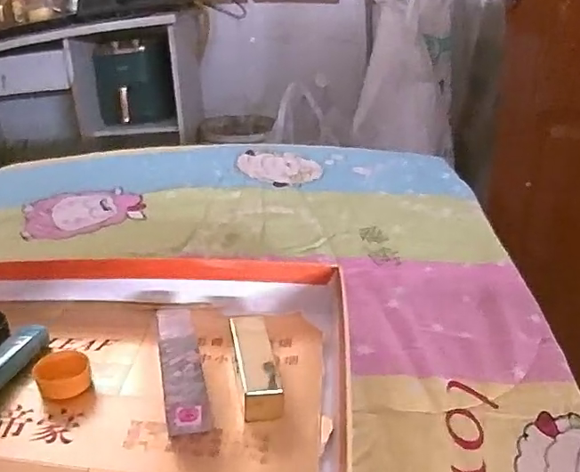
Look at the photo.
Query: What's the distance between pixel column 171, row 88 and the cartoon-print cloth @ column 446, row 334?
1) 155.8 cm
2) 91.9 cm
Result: 1)
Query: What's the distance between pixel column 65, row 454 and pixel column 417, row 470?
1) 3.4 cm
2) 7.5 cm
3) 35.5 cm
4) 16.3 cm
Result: 4)
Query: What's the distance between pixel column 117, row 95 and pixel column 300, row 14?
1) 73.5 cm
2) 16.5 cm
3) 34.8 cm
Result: 1)
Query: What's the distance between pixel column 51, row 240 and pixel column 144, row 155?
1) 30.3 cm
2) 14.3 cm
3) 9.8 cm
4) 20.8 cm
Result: 4)
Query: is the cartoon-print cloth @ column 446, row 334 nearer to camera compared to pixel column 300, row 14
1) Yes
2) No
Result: 1)
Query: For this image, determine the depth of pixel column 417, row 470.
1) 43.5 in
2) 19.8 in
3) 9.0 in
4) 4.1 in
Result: 3)
